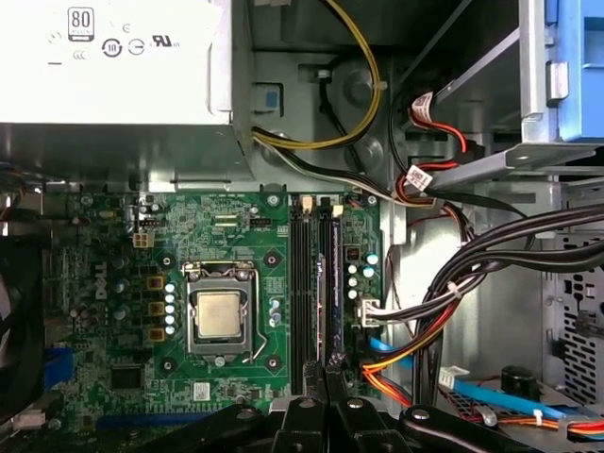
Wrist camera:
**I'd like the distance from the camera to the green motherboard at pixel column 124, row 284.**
Maybe 10.4in.

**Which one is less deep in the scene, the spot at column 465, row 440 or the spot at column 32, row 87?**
The spot at column 465, row 440 is nearer.

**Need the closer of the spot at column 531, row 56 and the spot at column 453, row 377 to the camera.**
The spot at column 531, row 56 sits closer.

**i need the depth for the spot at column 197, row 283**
10.4in, roughly.

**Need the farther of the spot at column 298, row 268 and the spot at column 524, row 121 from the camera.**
Probably the spot at column 298, row 268.

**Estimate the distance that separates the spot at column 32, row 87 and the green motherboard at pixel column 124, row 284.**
I'd say 6.5in.

